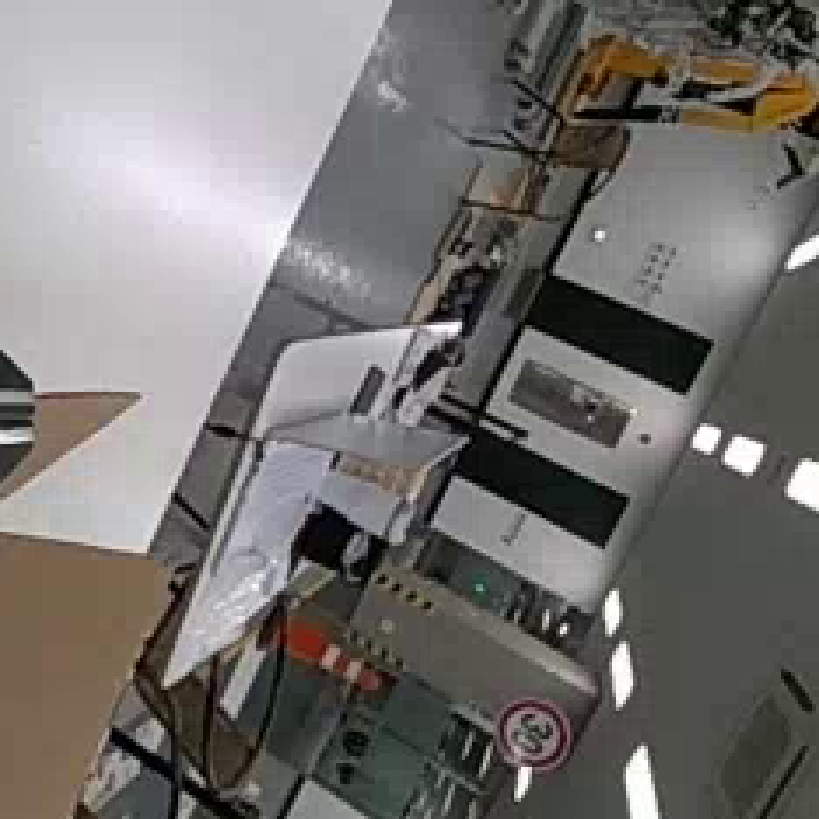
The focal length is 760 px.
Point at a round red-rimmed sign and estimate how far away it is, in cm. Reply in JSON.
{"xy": [533, 729], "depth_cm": 465.8}
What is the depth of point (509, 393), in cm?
1023.1
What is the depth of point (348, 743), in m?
10.929
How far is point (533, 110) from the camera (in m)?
4.837
